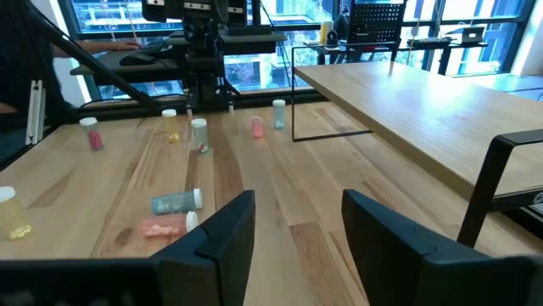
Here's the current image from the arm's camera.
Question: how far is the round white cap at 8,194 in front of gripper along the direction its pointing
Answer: around 7.3 inches

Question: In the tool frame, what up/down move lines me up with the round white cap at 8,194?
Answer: 4.0 inches down

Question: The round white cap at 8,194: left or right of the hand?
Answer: left

